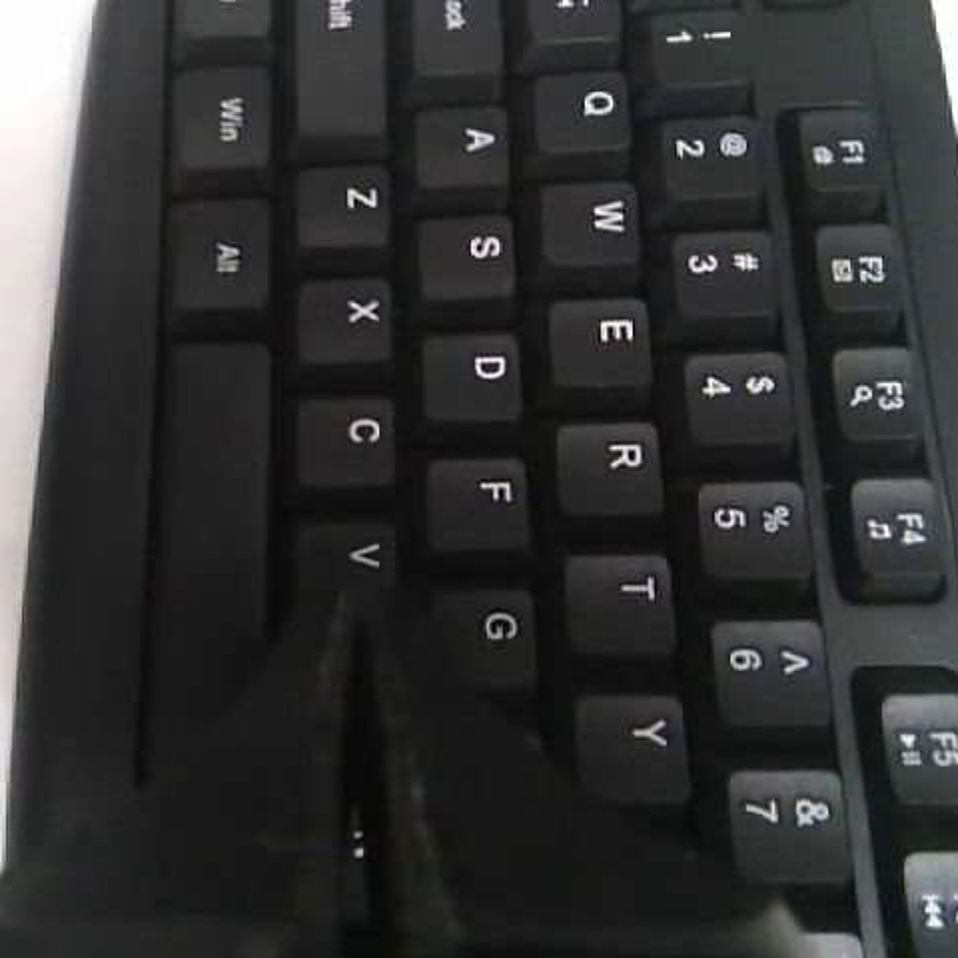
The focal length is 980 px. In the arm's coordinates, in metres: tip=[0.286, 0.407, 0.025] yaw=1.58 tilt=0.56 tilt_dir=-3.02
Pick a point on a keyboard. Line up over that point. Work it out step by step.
Keyboard: pixel (553, 318)
Where the gripper would land: (362, 707)
Gap right in the image ≈ 0.029 m
Gap up in the image ≈ 0.057 m
Image right, in the arm's axes = (cos(yaw), sin(yaw)) = (cos(1.58), sin(1.58)) = (-0.009, 1.000)
Image up, in the arm's axes = (-sin(yaw), cos(yaw)) = (-1.000, -0.009)
Move = gap right × image right + gap up × image up = 0.029 × (-0.009, 1.000) + 0.057 × (-1.000, -0.009) = (-0.057, 0.028) m
Goal = tip + move = (0.286, 0.407) + (-0.057, 0.028) = (0.229, 0.435) m
Length of the move = √((-0.057)² + 0.028²) = 0.064 m
Lined up already (within 0.02 m)? 0.064 ≥ 0.02, so no
